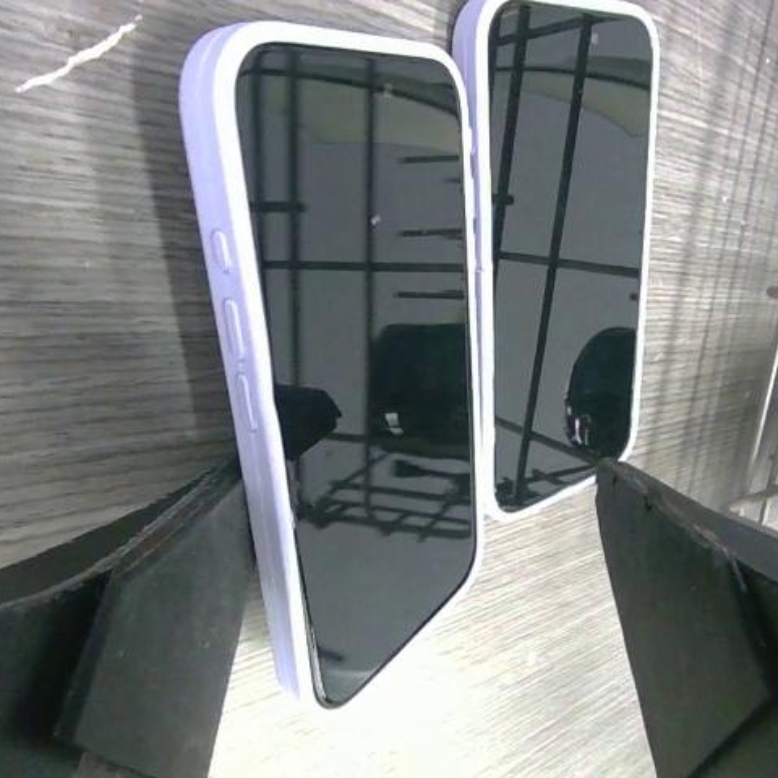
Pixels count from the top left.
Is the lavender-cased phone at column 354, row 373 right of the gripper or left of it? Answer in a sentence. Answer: To center on the lavender-cased phone at column 354, row 373, the arm must translate left.
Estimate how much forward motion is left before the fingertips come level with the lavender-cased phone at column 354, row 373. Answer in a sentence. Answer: In the gripper's forward direction, the gap from the tips to the lavender-cased phone at column 354, row 373 measures 12 millimeters.
